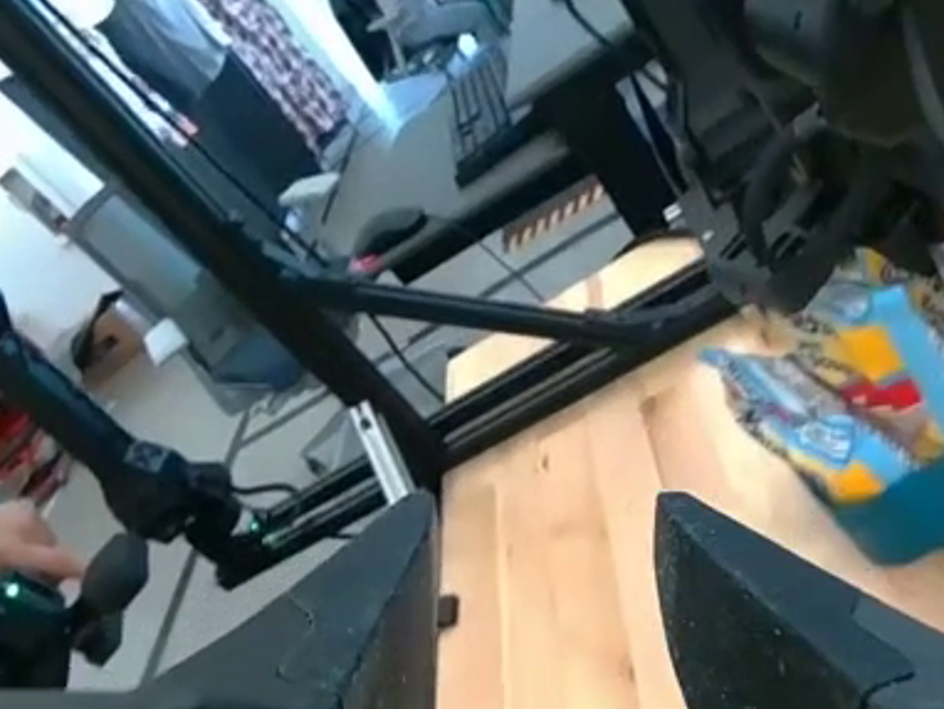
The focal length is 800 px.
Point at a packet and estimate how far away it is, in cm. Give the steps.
Location: (794, 416)
Edge pixels: (774, 450), (826, 390)
Size in pixels = sqrt((826 - 774)^2 + (450 - 390)^2) = 79 px
True size: about 4.1 cm
Depth = focal length * true size / size in pixels = 800 * 4.1 / 79 = 41.5 cm
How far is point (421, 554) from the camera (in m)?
0.09
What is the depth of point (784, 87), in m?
0.34
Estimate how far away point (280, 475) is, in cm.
289.9
